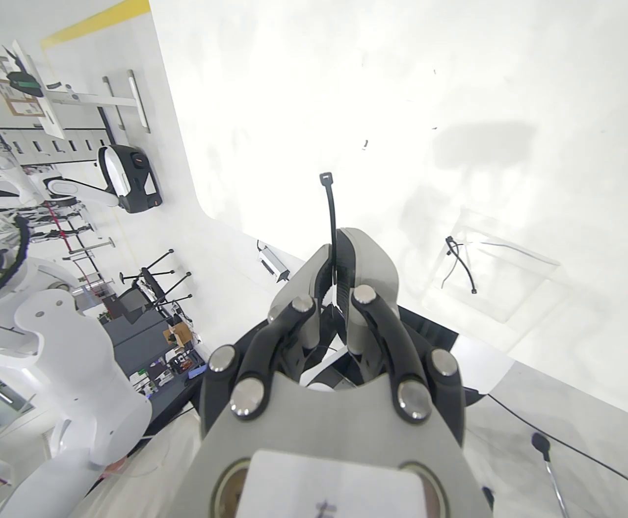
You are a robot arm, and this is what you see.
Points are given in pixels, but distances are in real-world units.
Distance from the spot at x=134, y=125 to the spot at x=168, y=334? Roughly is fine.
The distance is about 300 centimeters.
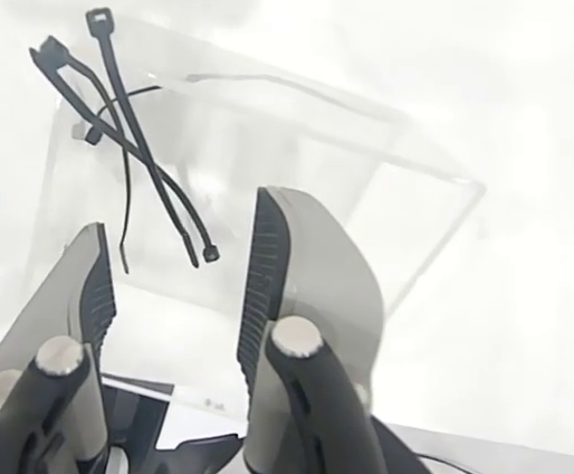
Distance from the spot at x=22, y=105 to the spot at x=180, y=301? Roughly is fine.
The distance is about 9 centimeters.
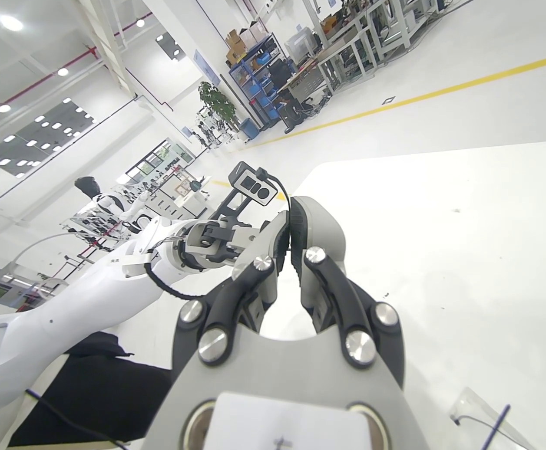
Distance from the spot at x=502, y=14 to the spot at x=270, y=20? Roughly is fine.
The distance is about 430 centimeters.
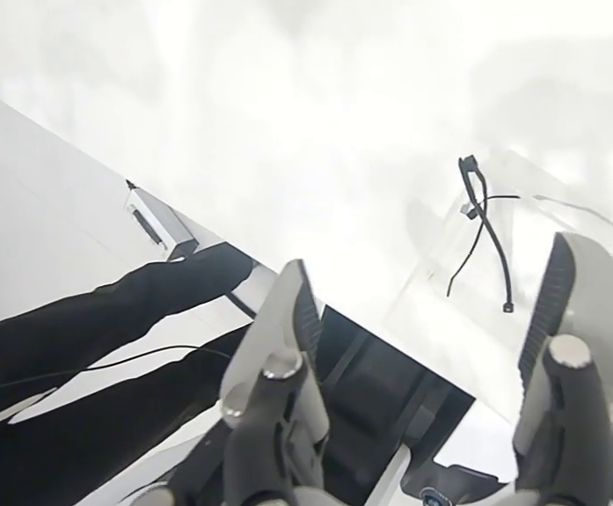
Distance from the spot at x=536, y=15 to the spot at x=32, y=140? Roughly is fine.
The distance is about 221 centimeters.
